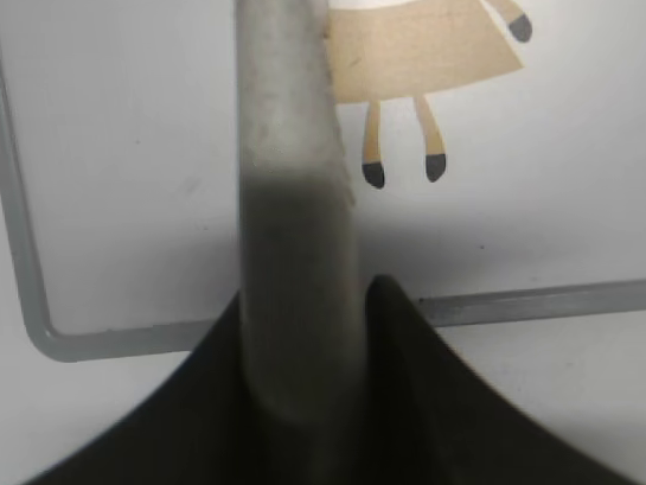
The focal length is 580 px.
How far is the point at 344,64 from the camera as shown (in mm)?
147

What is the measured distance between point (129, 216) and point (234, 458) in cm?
10.4

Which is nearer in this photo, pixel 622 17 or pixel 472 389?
pixel 472 389

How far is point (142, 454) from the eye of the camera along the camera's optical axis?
0.067m

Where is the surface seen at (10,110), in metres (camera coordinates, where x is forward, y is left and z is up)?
(0.164, 0.088, 0.037)

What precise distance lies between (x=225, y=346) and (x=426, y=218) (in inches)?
3.02

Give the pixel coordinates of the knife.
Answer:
[288,123]

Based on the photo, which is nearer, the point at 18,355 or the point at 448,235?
the point at 448,235

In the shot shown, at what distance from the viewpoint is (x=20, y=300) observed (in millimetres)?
174

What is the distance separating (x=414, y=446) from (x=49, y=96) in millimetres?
140

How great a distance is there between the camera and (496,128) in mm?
145

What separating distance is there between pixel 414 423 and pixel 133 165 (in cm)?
11.7

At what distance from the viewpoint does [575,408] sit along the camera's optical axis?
0.164 m

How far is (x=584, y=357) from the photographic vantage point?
0.527 ft

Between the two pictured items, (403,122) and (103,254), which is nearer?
(403,122)

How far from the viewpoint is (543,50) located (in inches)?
5.48

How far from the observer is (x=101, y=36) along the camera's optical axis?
15.5 cm

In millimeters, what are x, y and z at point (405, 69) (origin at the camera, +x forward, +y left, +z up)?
(145, -21, 44)
